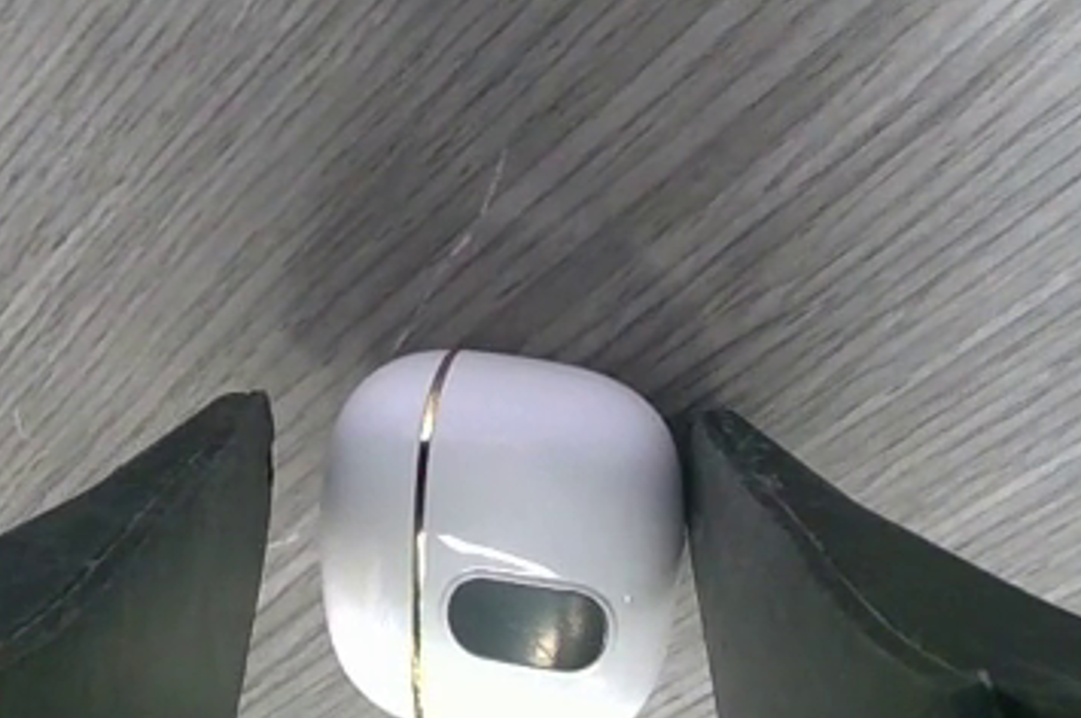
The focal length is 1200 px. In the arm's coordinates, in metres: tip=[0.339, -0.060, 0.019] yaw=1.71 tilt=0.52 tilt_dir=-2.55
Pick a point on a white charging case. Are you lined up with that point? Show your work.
White charging case: at (500, 497)
Spot straight below the gripper: (472, 434)
Offset right in the picture ≈ 0.007 m
Offset up in the picture ≈ 0.000 m
Picture right, in the arm's axes = (cos(yaw), sin(yaw)) = (cos(1.71), sin(1.71)) = (-0.139, 0.990)
Picture up, in the arm's axes = (-sin(yaw), cos(yaw)) = (-0.990, -0.139)
Move = offset right × picture right + offset up × picture up = 0.007 × (-0.139, 0.990) + 0.000 × (-0.990, -0.139) = (-0.001, 0.007) m
Target = tip + move = (0.339, -0.060) + (-0.001, 0.007) = (0.338, -0.053) m
Distance to move = √((-0.001)² + 0.007²) = 0.007 m
Lined up (within 0.02 m)? 0.007 < 0.02, so yes
